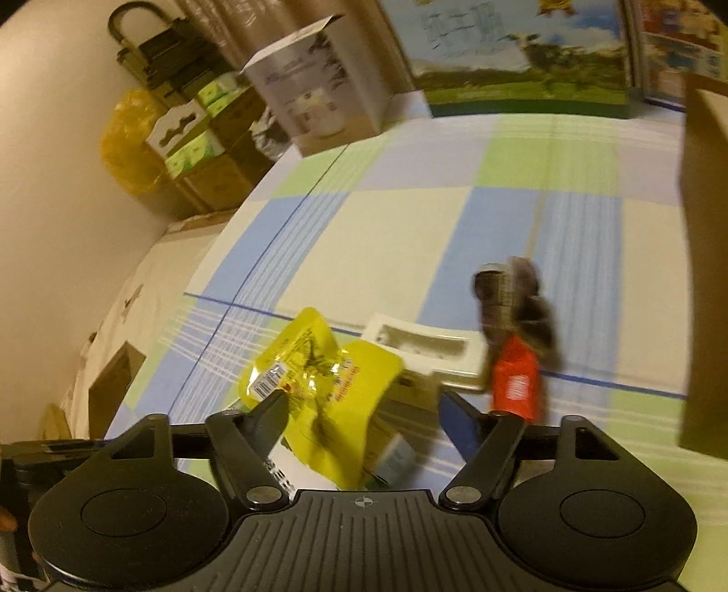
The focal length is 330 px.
(1) In this picture, how far from the camera is the spot at x=303, y=298? Roughly is fine.
Solution: 32 cm
(2) Compute the depth of the spot at x=515, y=250 in camera coordinates. Roughly is fine.
Solution: 25 cm
(3) Looking at this photo, what's the depth of the spot at x=544, y=229? Roughly is fine.
Solution: 24 cm
(4) Work out how far the spot at x=415, y=67 is from the camera's viewpoint. Roughly is fine.
Solution: 35 cm
(5) Estimate the camera's range to the spot at x=422, y=404. Roughly is fine.
Solution: 21 cm
